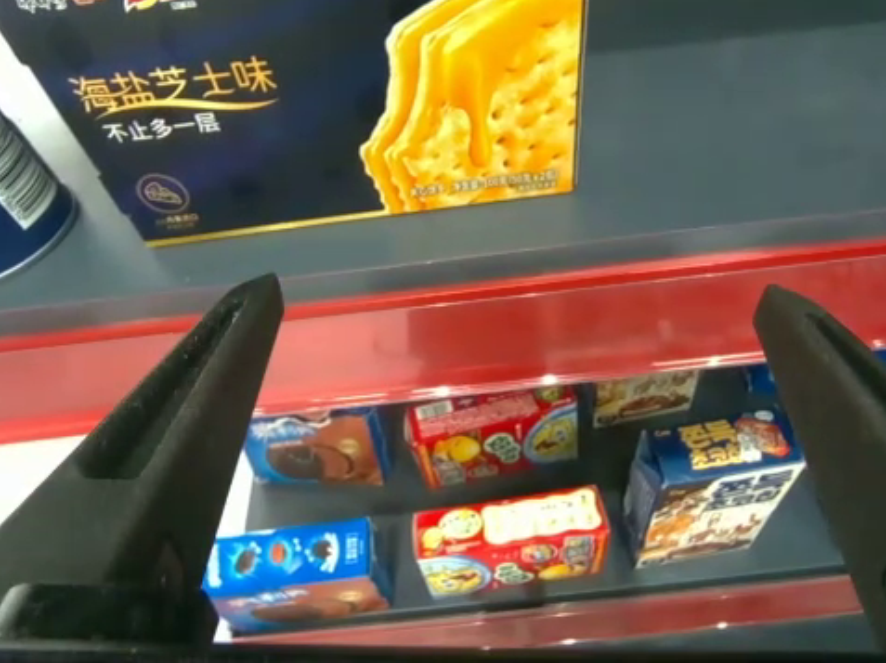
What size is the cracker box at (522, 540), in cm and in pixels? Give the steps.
Physical span: about 14.5 cm
Edge pixels: (417, 557), (608, 528)
Span in the image = sqrt((608 - 417)^2 + (557 - 528)^2) = 193 px
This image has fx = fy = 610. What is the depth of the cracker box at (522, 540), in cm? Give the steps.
Distance = focal length * physical span / span in the image = 610 * 14.5 / 193 = 45.8 cm
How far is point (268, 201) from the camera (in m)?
0.215
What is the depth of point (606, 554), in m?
0.515
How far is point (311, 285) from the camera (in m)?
0.210
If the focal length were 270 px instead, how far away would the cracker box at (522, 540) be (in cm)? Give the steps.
Distance = focal length * physical span / span in the image = 270 * 14.5 / 193 = 20.3 cm
